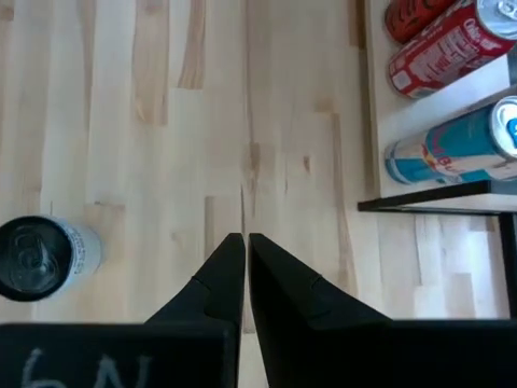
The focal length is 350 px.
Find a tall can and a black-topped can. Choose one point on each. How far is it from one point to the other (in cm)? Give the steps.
Tall can: at (494, 136), depth ≈ 27.4 cm
Black-topped can: at (44, 251), depth ≈ 22.5 cm
Gap across the image ≈ 34.2 cm
Depth gap = 27.4 − 22.5 = 4.9 cm
Straight-line distance = √(gap across the image² + depth gap²) = √(34.2² + 4.9²) = 34.5 cm
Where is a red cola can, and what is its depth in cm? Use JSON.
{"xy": [477, 30], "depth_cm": 30.7}
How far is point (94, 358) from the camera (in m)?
0.034
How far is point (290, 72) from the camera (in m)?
0.450
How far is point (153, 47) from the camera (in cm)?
42.3
